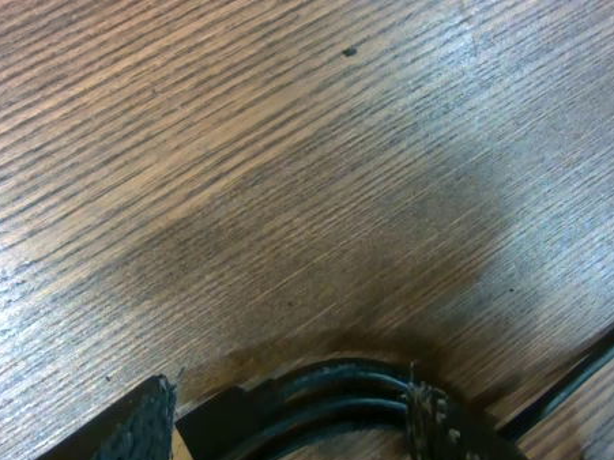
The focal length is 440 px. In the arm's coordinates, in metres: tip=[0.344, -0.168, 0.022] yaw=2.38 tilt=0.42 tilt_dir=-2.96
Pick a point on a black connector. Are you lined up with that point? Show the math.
Black connector: at (218, 422)
Spot straight below the gripper: (264, 346)
Gap right in the image ≈ -0.013 m
Gap up in the image ≈ -0.021 m
Image right, in the arm's axes = (cos(yaw), sin(yaw)) = (cos(2.38), sin(2.38)) = (-0.724, 0.690)
Image up, in the arm's axes = (-sin(yaw), cos(yaw)) = (-0.690, -0.724)
Move = gap right * image right + gap up * image up = -0.013 * (-0.724, 0.690) + (-0.021) * (-0.690, -0.724) = (0.024, 0.006) m
Goal = tip + move = (0.344, -0.168) + (0.024, 0.006) = (0.368, -0.162) m
Distance to move = sqrt(0.024^2 + 0.006^2) = 0.025 m
Lined up (within 0.02 m)? 0.025 >= 0.02, so no
